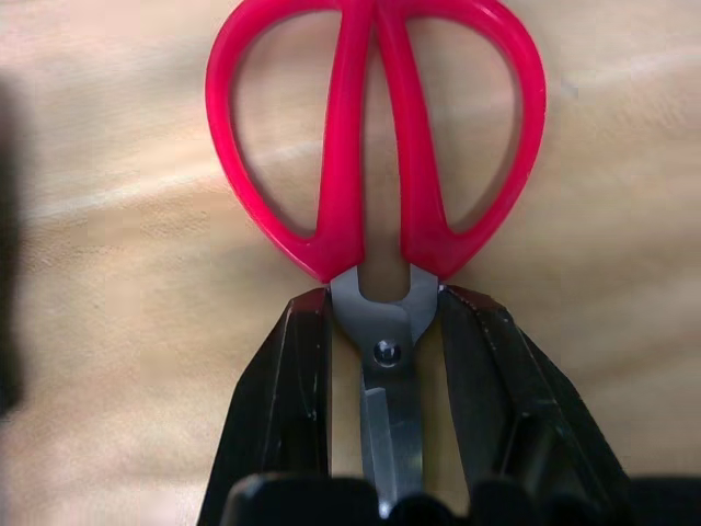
Operator: Compute the depth of the red-handled scissors at pixel <372, 132> in camera coordinates. [cm]
Robot: 11.7
Operator: Tell me how far into the scene the point at <536, 296> sits, measured from the camera. [cm]
Robot: 10.7
Operator: What's the depth to the point at <158, 202>, in cm?
Robot: 11.5
Operator: Range to the point at <598, 253>, in cm?
Robot: 10.9
Operator: How far away does the point at <236, 285> sit from the point where this was shot, in cm?
Robot: 11.1
